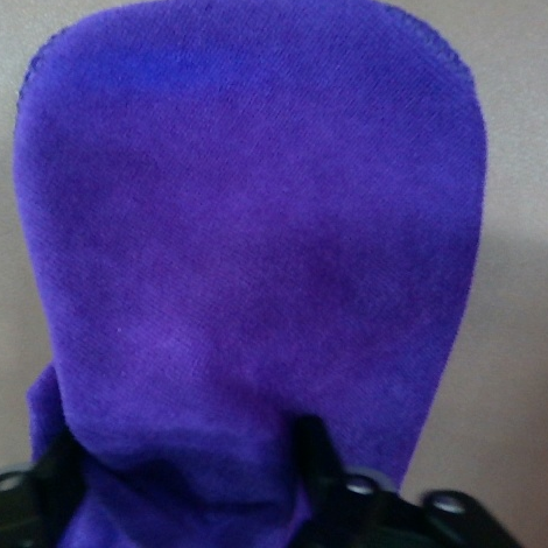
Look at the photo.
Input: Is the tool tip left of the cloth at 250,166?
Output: yes
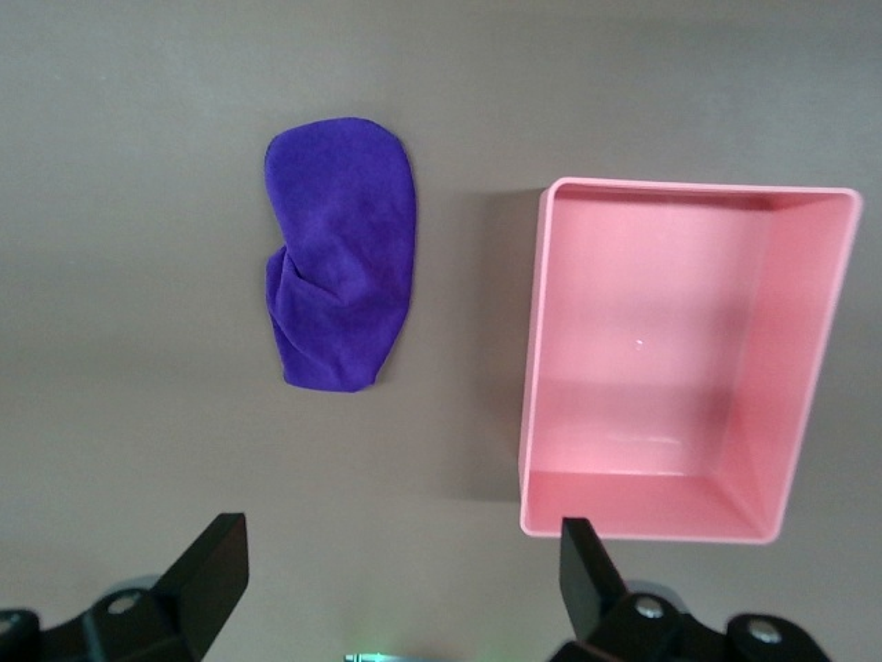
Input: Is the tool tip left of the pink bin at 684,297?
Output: yes
